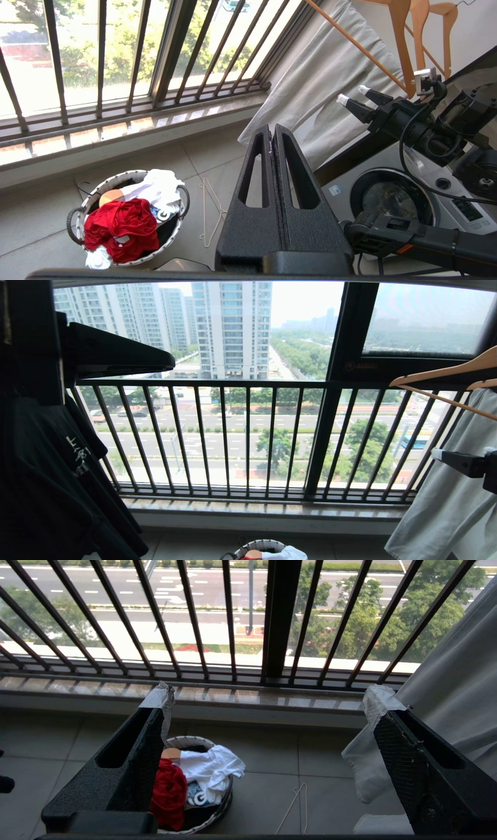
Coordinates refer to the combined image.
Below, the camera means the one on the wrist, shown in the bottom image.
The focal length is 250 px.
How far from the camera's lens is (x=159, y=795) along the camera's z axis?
0.778m

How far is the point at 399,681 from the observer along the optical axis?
107.2 cm
